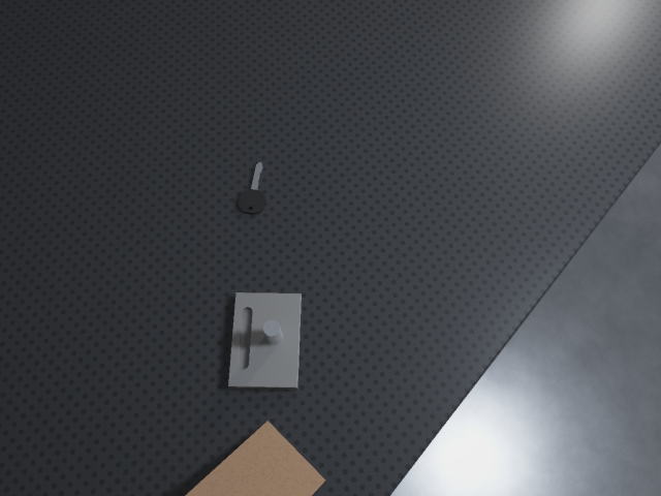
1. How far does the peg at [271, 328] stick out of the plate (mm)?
28
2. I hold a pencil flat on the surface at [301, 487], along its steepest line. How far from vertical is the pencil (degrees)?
67
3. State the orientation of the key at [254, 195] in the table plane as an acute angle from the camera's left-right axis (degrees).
82
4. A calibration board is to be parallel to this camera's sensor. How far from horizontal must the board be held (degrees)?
23
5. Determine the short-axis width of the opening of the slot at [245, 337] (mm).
9
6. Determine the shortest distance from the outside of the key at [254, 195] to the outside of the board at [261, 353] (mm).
77
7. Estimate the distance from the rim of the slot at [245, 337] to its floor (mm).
4
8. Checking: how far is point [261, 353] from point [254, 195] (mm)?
147
